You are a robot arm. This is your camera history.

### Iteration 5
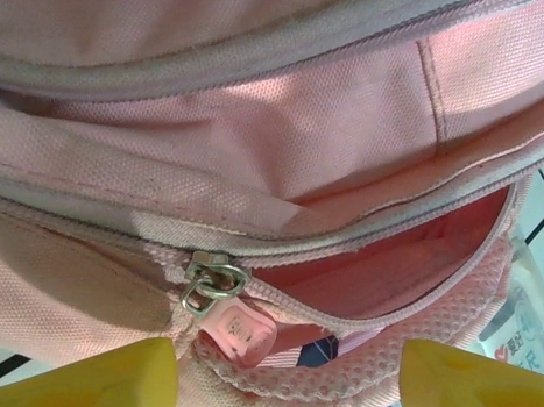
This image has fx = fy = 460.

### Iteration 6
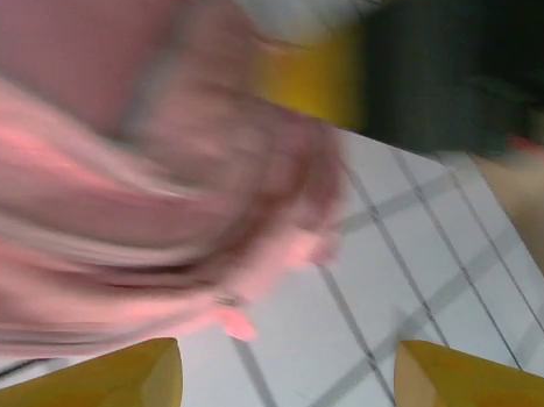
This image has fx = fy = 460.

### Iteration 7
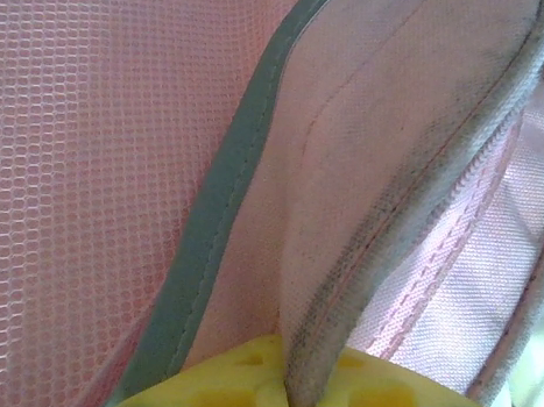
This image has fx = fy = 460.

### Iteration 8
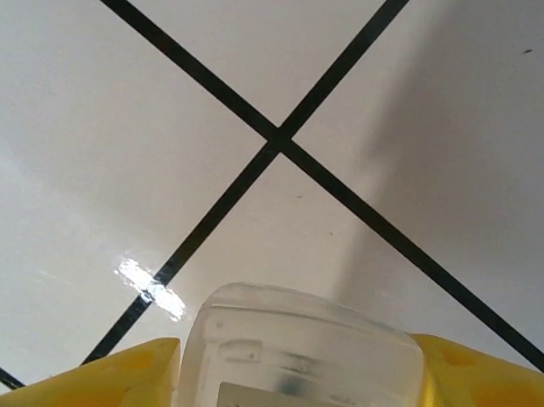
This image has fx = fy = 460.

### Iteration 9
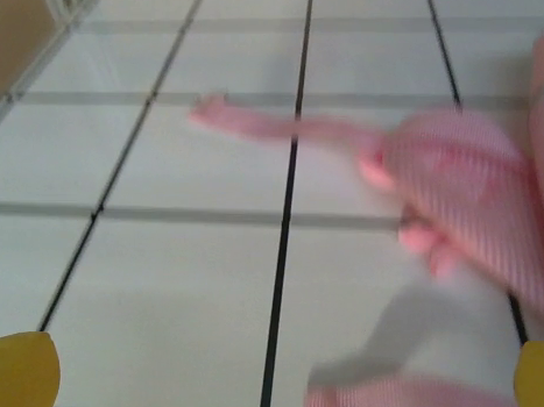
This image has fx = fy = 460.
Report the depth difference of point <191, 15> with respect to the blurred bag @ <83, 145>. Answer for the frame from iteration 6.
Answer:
0.087 m.
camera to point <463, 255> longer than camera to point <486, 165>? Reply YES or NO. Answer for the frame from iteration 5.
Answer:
YES.
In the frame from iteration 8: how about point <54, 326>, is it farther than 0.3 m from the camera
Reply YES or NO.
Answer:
NO.
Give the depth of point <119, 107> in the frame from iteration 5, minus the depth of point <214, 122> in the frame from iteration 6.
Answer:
-0.144 m.
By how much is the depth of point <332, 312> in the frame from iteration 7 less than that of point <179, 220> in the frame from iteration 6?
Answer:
0.146 m.
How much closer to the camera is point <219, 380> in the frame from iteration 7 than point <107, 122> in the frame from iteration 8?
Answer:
0.037 m.
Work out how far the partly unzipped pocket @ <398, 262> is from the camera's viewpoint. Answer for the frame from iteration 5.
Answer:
0.131 m.
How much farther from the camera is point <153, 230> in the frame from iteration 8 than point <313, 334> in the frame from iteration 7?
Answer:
0.045 m.
